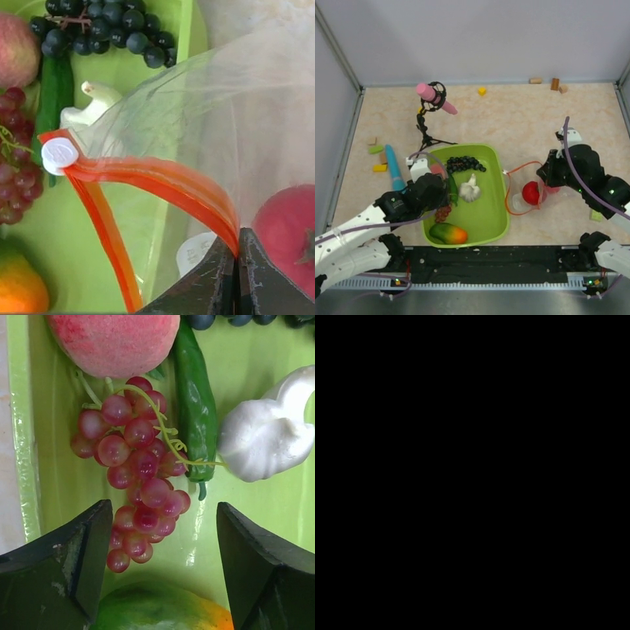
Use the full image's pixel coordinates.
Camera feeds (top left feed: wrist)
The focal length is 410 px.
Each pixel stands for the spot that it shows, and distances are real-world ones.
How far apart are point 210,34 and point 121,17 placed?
76mm

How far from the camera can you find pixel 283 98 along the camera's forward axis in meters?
0.327

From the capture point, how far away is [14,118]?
0.426 m

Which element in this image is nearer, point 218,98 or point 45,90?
point 218,98

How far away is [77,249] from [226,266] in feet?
1.092

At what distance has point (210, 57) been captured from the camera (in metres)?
0.356

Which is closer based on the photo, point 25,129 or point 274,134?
point 274,134

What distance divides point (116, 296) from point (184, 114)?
0.178 meters

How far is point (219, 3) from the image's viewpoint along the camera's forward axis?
363mm

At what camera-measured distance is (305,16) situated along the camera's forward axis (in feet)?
1.049

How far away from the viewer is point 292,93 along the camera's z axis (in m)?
0.322

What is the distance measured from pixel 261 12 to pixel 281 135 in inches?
4.19

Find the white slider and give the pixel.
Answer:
[59,153]

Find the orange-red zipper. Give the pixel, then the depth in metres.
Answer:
(161,180), 0.133 metres

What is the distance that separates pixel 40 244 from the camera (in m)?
0.440

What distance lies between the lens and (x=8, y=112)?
0.425 metres

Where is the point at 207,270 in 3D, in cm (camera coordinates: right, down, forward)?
(1.2, 2.8, 10.0)

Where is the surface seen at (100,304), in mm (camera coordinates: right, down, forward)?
(-51, 136, 392)
